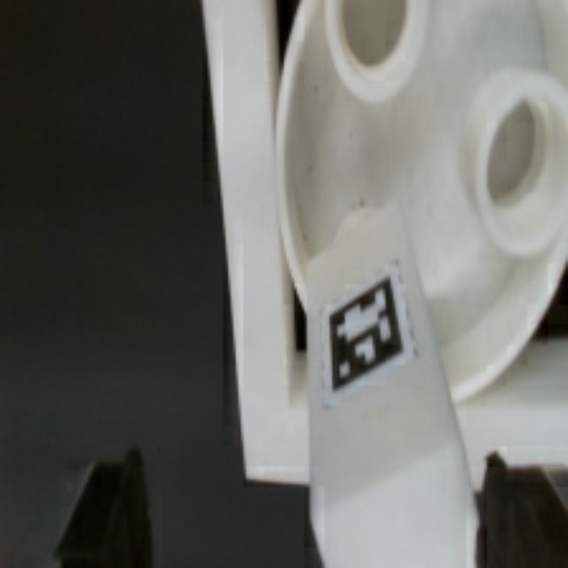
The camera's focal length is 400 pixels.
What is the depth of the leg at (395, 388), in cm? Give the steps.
Real size ≈ 3.6 cm
Endpoints: (310, 394), (447, 385)
Size in pixels = √((447 - 310)² + (394 - 385)²) = 137 px
Distance = focal length × real size / size in pixels = 400 × 3.6 / 137 = 10.5 cm
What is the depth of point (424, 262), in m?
0.16
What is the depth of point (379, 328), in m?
0.11
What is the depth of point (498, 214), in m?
0.14
